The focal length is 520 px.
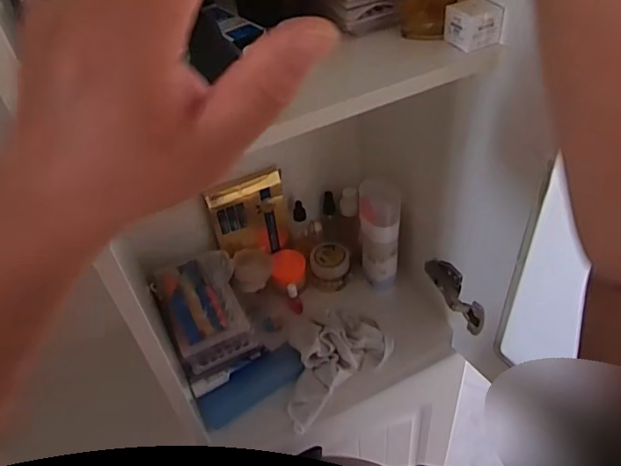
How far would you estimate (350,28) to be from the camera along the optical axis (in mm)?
501

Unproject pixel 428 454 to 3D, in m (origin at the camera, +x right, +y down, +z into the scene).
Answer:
(0.210, 0.393, 0.922)

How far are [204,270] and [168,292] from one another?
5.8 centimetres

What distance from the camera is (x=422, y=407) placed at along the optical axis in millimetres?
823

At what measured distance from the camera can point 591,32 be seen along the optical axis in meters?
0.202

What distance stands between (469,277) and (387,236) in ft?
0.466

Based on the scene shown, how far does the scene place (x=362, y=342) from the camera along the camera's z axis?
28.43 inches

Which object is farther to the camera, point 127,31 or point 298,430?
point 298,430

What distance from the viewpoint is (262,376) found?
2.366 feet

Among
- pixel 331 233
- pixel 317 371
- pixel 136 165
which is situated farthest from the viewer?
pixel 331 233

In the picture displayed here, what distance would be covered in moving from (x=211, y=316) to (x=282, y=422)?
170 mm

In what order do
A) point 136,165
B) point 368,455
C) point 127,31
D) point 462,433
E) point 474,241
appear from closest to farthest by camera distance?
point 127,31 → point 136,165 → point 474,241 → point 368,455 → point 462,433

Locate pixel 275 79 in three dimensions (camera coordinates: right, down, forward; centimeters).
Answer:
(-1.2, -5.1, 17.3)

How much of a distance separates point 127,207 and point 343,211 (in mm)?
673

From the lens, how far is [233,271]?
2.608 ft

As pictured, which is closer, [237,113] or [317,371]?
[237,113]

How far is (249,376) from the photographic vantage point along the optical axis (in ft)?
2.368

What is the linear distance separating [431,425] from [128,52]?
84.3 cm

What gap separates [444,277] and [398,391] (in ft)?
0.605

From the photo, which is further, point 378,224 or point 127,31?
point 378,224

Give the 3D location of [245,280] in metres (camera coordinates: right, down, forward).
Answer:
(-0.100, 0.073, 0.802)

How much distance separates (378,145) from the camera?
0.825 metres

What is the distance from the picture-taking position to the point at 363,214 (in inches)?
29.79
